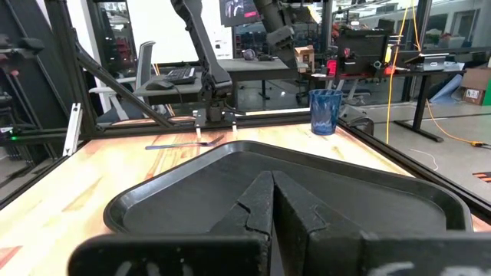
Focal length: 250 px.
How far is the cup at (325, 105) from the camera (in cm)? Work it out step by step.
Physical size ≈ 12.3 cm
Opposite edges: (325, 89), (325, 134)
Size in the image = 134 - 89 = 45 px
Distance = focal length × physical size / size in the image = 250 × 12.3 / 45 = 68.3 cm
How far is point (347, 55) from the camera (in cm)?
219.6
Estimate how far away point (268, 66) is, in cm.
117.9
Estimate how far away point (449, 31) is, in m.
3.858
